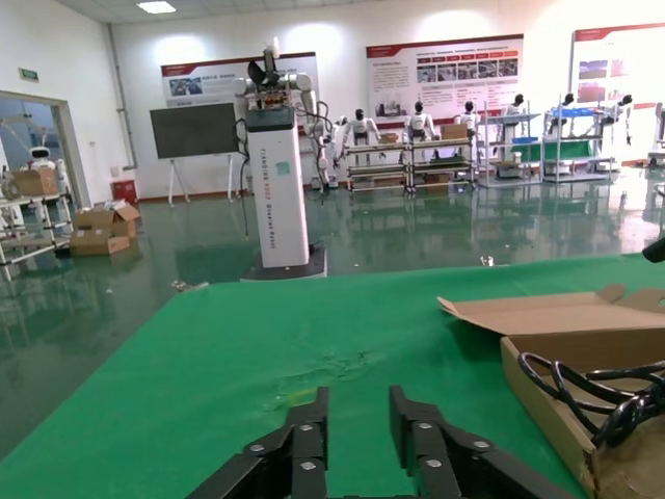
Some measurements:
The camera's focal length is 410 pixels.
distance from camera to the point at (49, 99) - 218.1 inches
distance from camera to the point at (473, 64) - 252.8 inches
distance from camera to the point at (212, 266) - 147.7 inches
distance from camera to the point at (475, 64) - 252.6 inches
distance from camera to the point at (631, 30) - 237.3 inches
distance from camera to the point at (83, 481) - 15.7 inches
